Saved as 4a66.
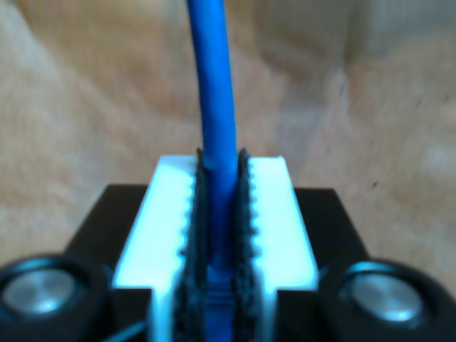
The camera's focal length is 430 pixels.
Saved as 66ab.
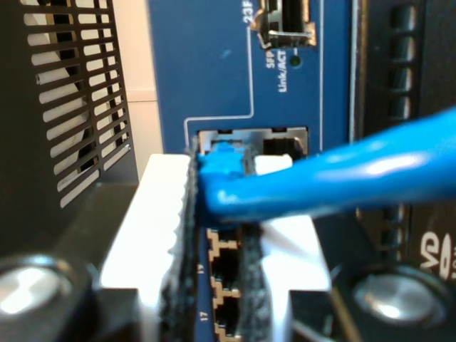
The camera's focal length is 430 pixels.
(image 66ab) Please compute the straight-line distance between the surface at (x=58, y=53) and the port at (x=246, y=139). 305 mm
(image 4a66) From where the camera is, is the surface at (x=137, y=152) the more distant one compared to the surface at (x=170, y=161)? yes
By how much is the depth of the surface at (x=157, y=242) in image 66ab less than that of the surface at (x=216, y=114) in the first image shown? 22 mm
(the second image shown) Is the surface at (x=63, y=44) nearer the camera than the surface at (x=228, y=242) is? no
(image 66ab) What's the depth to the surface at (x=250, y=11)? 92 mm
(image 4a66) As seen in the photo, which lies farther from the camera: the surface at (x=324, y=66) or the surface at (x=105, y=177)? the surface at (x=105, y=177)
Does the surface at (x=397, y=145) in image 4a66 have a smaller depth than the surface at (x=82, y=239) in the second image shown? no
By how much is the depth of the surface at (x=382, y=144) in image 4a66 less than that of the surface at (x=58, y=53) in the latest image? 210 mm
